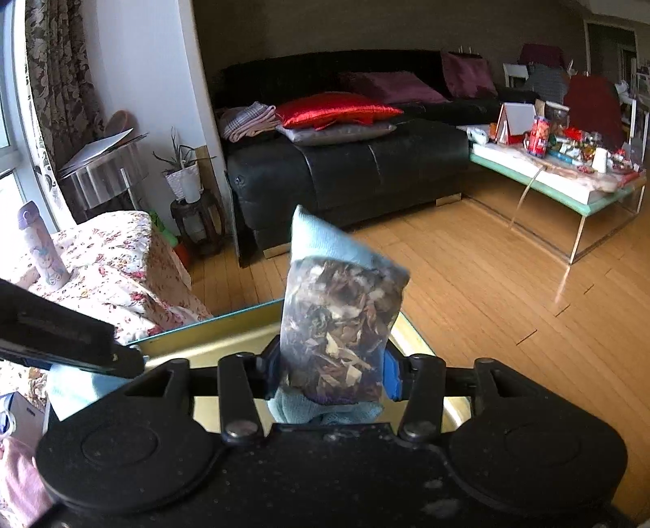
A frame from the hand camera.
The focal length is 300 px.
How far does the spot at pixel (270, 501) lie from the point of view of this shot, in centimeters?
roughly 3.7 cm

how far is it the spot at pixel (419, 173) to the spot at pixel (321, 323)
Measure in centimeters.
roughly 110.9 cm

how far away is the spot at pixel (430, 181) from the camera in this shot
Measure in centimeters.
roughly 116.2 cm

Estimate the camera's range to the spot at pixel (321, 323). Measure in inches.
roughly 4.4 in

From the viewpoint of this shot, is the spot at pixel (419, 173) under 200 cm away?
yes

